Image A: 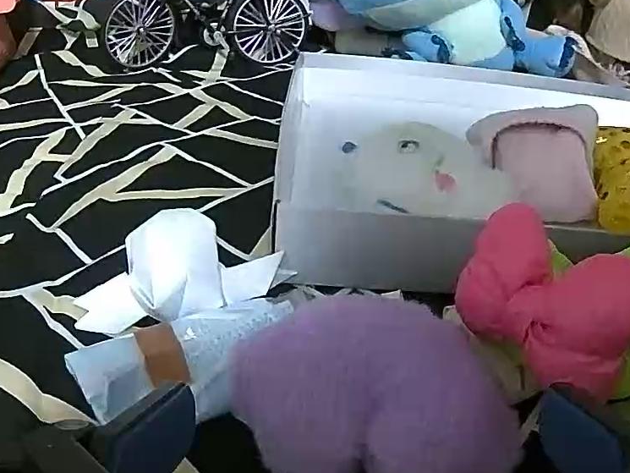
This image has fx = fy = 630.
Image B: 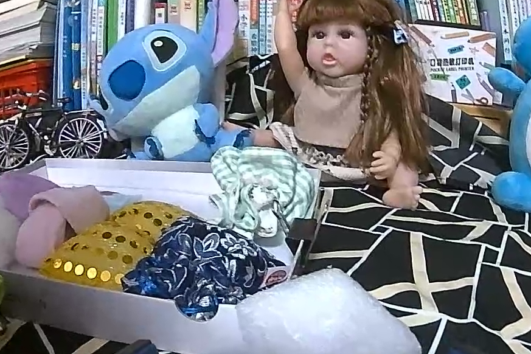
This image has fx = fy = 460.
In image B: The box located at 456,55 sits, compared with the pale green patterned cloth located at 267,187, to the right in the photo.
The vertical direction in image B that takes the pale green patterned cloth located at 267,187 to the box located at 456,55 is up.
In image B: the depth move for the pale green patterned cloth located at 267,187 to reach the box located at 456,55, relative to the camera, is farther
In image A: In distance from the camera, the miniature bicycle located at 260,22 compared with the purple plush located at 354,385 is farther.
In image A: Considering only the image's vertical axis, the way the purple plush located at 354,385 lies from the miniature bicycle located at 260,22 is down.
